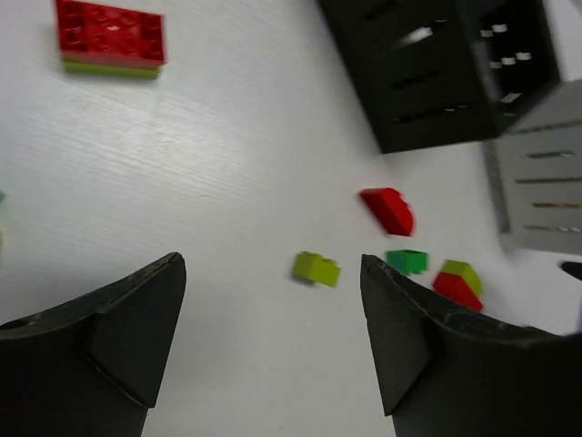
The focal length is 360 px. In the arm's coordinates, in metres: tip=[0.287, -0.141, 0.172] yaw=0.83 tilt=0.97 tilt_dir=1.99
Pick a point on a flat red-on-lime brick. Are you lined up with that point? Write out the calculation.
Flat red-on-lime brick: at (108, 37)
Going straight down, the gripper lands at: (177, 237)
Gap right in the image: about -0.053 m
Gap up in the image: about 0.129 m
Image right, in the arm's axes = (cos(yaw), sin(yaw)) = (cos(0.83), sin(0.83)) = (0.675, 0.738)
Image up, in the arm's axes = (-sin(yaw), cos(yaw)) = (-0.738, 0.675)
Move = gap right * image right + gap up * image up = -0.053 * (0.675, 0.738) + 0.129 * (-0.738, 0.675) = (-0.131, 0.048) m
Goal = tip + move = (0.287, -0.141) + (-0.131, 0.048) = (0.156, -0.093) m
Length of the move = sqrt((-0.131)^2 + 0.048^2) = 0.140 m
Lined up (within 0.02 m)? 0.140 >= 0.02, so no
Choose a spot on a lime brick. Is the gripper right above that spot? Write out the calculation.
Lime brick: at (316, 269)
Going straight down, the gripper lands at: (177, 237)
Gap right in the image: about 0.113 m
Gap up in the image: about -0.030 m
Image right, in the arm's axes = (cos(yaw), sin(yaw)) = (cos(0.83), sin(0.83)) = (0.675, 0.738)
Image up, in the arm's axes = (-sin(yaw), cos(yaw)) = (-0.738, 0.675)
Move = gap right * image right + gap up * image up = 0.113 * (0.675, 0.738) + (-0.030) * (-0.738, 0.675) = (0.098, 0.063) m
Goal = tip + move = (0.287, -0.141) + (0.098, 0.063) = (0.385, -0.078) m
Length of the move = sqrt(0.098^2 + 0.063^2) = 0.117 m
Lined up (within 0.02 m)? 0.117 >= 0.02, so no
